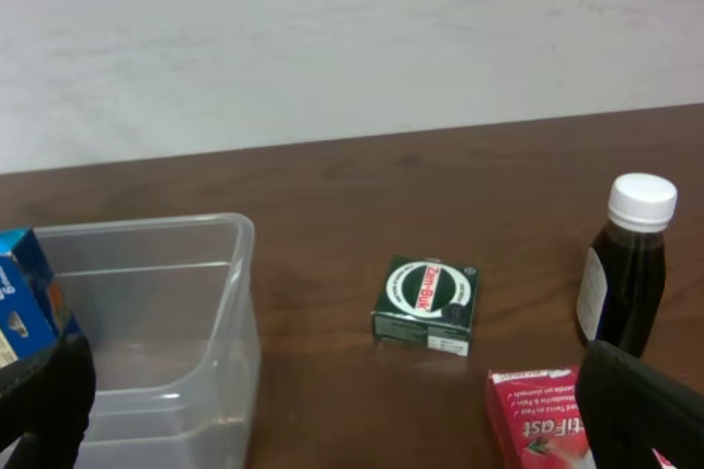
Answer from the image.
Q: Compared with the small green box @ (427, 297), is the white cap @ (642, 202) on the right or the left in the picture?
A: right
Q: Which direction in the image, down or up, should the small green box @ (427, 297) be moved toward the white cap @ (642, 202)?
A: up
